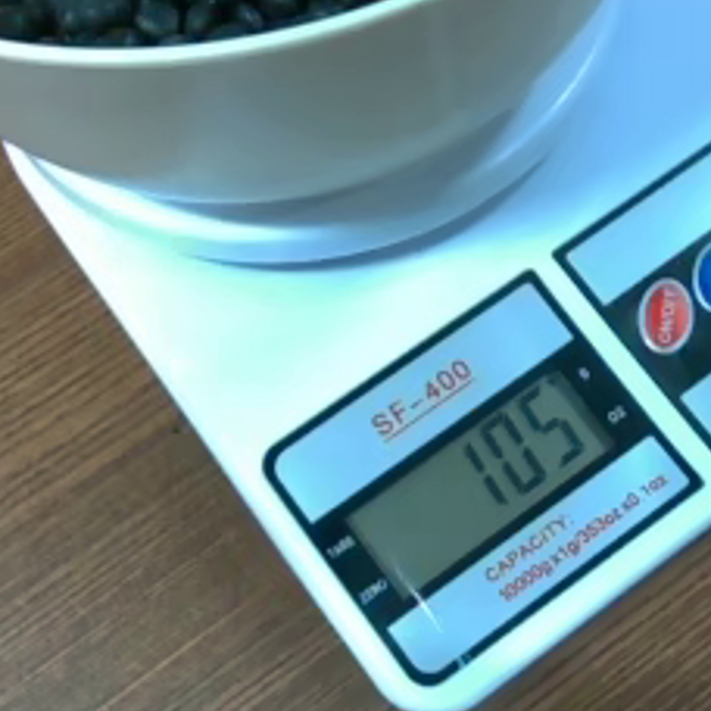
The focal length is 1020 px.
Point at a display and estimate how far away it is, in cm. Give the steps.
Location: (528, 444)
Endpoints: (375, 556), (581, 406)
Size in pixels = sqrt((581 - 375)**2 + (556 - 406)**2) = 255 px
Actual size ~ 5.0 cm
Depth = focal length * actual size / size in pixels = 1020 * 5.0 / 255 = 20.0 cm
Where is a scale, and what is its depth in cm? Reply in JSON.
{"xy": [500, 357], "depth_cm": 20.2}
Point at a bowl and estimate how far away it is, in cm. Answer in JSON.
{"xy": [285, 113], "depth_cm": 14.5}
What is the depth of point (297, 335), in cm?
20.4
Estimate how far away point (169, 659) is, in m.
0.210
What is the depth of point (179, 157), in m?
0.157
